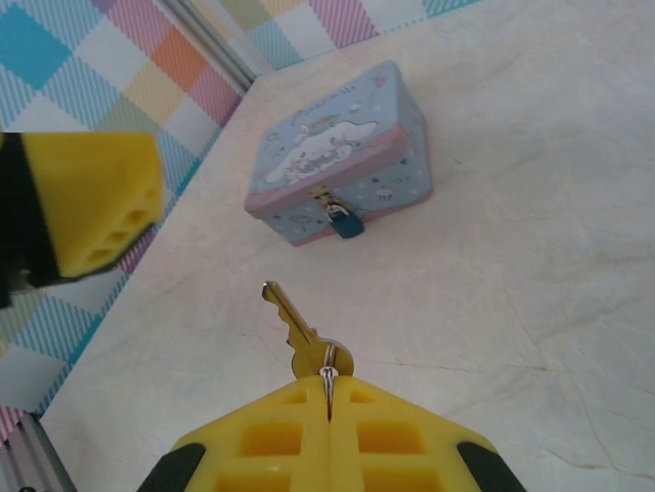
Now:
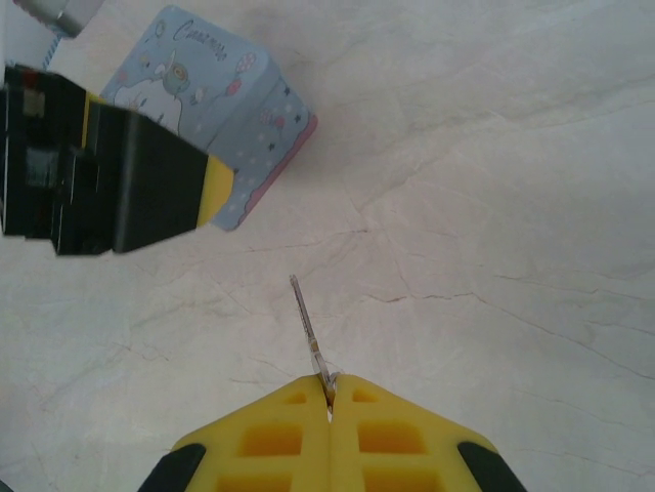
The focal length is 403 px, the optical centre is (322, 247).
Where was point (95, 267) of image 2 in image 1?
[229, 345]
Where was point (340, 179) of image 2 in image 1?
[509, 303]
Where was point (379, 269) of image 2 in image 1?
[563, 420]
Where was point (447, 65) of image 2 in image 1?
[649, 192]
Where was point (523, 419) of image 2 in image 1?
out of view
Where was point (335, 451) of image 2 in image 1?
on the gripper
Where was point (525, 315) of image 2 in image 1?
out of view
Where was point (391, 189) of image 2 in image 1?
[577, 324]
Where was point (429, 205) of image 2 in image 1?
[633, 354]
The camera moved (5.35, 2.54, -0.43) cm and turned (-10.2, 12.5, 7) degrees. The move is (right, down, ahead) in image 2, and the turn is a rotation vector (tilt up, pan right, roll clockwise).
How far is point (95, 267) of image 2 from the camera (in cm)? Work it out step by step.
In image 1: (229, 345)
Lens distortion: small
With the camera's turn undone = (229, 345) rotated by (10.2, -12.5, -7) degrees = (144, 292)
Disparity in x = 144 - 95 = 49 px
Pixels from centre = 144 - 322 = -178 px
Depth = (focal length * move right - pixels from centre * move ahead) / disparity = (403 * 5.35 - (-178) * (-0.43)) / 49 = (2156.05 - 76.54) / 49 = 2079.51 / 49 = 42.4 cm
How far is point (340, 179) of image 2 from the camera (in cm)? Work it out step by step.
In image 1: (509, 303)
Lens distortion: small
With the camera's turn undone = (509, 303) rotated by (10.2, -12.5, -7) degrees = (411, 213)
Disparity in x = 411 - 340 = 71 px
Pixels from centre = 411 - 322 = 89 px
Depth = (focal length * move right - pixels from centre * move ahead) / disparity = (403 * 5.35 - 89 * (-0.43)) / 71 = (2156.05 - (-38.27)) / 71 = 2194.32 / 71 = 30.9 cm
